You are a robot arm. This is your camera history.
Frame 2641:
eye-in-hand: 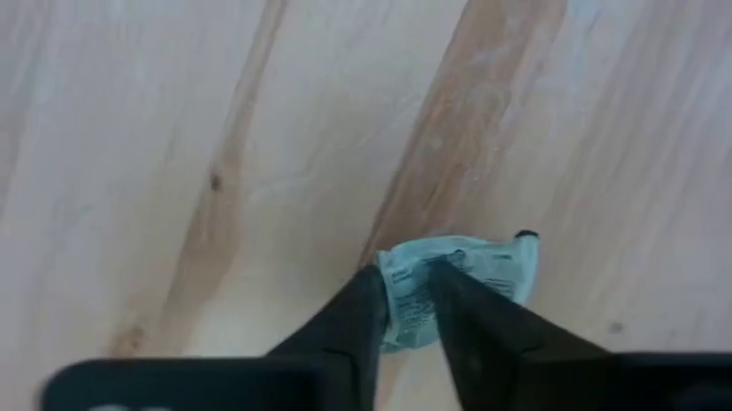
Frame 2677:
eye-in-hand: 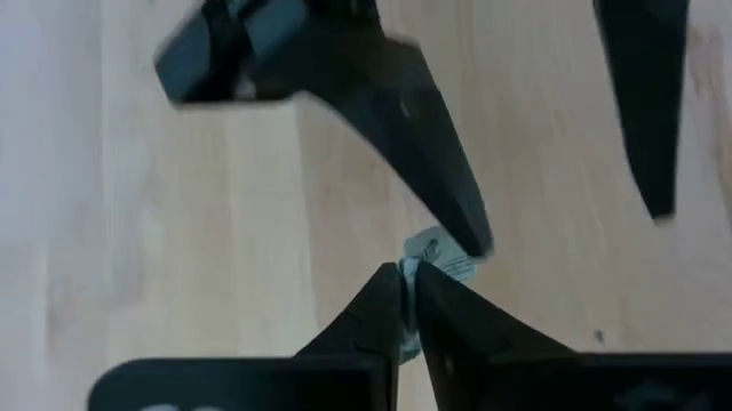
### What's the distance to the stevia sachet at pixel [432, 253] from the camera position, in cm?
Roughly 10.5 cm

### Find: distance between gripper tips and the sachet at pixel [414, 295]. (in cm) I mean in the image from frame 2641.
Roughly 1.3 cm

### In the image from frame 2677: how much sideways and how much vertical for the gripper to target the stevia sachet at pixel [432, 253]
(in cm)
Right: 0.8 cm / up: 0.7 cm

